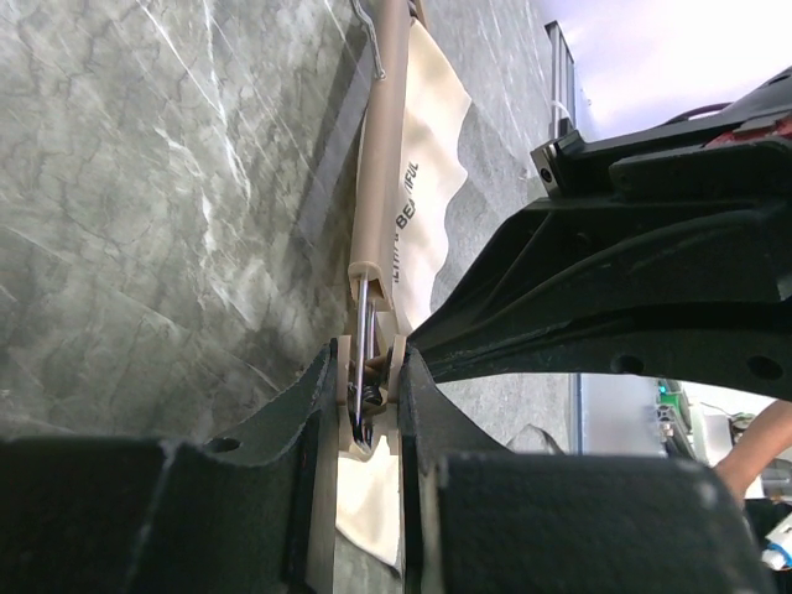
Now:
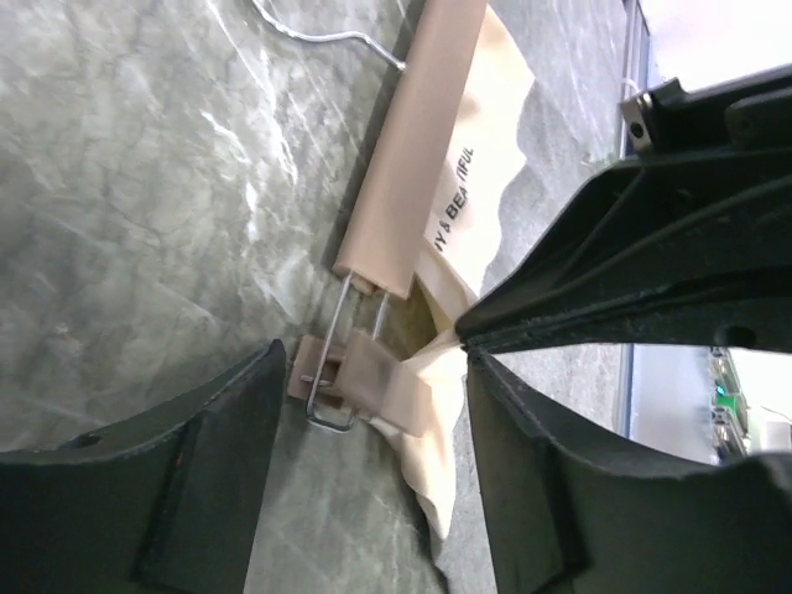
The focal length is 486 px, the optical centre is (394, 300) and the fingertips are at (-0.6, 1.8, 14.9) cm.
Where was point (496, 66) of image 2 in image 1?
[434, 90]
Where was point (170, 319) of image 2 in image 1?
[131, 327]
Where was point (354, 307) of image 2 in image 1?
[310, 313]
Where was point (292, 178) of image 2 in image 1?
[246, 192]
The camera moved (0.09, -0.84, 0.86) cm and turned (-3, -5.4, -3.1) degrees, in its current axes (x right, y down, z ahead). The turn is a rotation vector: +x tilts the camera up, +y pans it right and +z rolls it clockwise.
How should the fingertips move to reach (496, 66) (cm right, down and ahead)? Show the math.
In image 1: (434, 90)
Lens distortion: small
With the camera's turn undone = (434, 90) rotated by (3, 5.4, 3.1) degrees = (495, 60)
Shift in y = 60 - 66 = -6 px, too small to triangulate
Depth by eye ≈ 29.3 cm
Right of the camera = (x - centre x) × depth / focal length = (496 - 394) × 29.3 / 486 = 6.1 cm
Down from the camera = (y - centre y) × depth / focal length = (66 - 300) × 29.3 / 486 = -14.1 cm
Offset = (right, down, depth) - fingertips = (6.1, -14.1, 29.3) - (-0.6, 1.8, 14.9) = (6.7, -15.9, 14.4) cm
Between the fingers? no
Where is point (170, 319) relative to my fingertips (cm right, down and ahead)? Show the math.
In image 1: (131, 327)
Lens distortion: small
With the camera's turn undone = (131, 327) rotated by (3, 5.4, 3.1) degrees = (187, 288)
Shift in y = 288 - 319 = -31 px
Pixels from centre = 288 - 300 = -12 px
Depth = (focal length × move down - pixels from centre × move ahead) / shift = (486 × (-0.84) - (-12) × 0.86) / (-31) = (-408.24 - (-10.32)) / (-31) = -397.92 / (-31) = 12.8 cm
Right of the camera = (x - centre x) × depth / focal length = (170 - 394) × 12.8 / 486 = -5.9 cm
Down from the camera = (y - centre y) × depth / focal length = (319 - 300) × 12.8 / 486 = 0.5 cm
Offset = (right, down, depth) - fingertips = (-5.9, 0.5, 12.8) - (-0.6, 1.8, 14.9) = (-5.3, -1.3, -2.1) cm
Between the fingers? no
